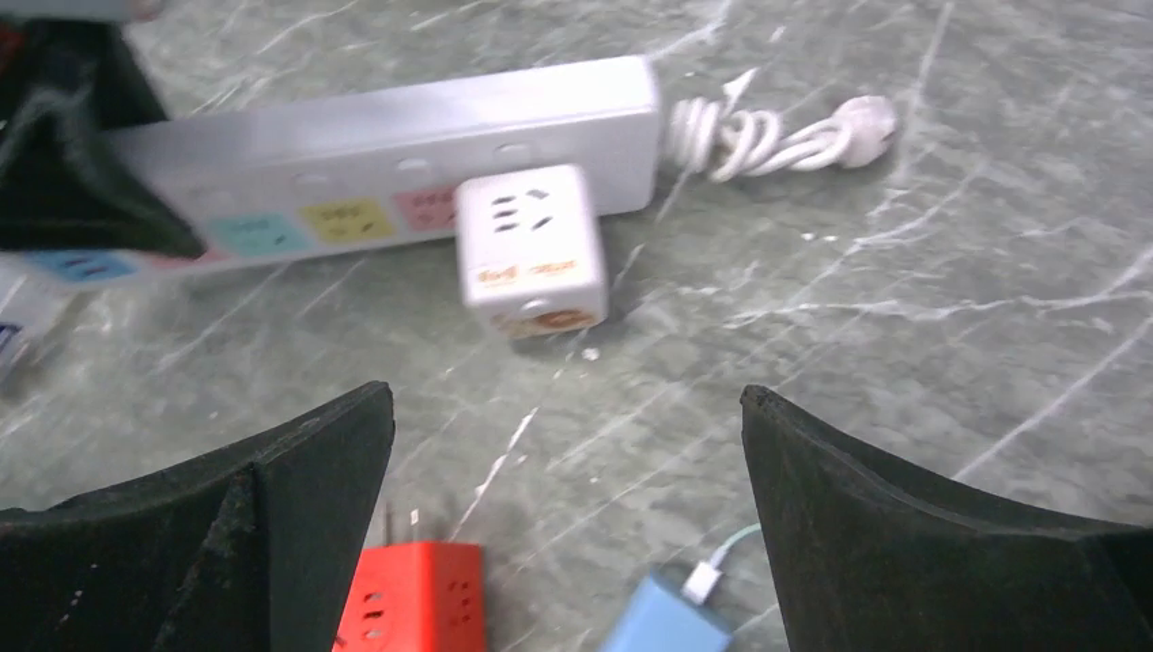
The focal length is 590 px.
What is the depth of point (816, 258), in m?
0.288
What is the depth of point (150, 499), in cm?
7.5
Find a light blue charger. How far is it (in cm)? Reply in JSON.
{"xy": [662, 625], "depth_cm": 23.9}
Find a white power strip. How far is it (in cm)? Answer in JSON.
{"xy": [322, 177], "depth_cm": 23.8}
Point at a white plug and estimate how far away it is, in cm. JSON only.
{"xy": [530, 254], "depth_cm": 24.2}
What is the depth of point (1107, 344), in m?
0.259
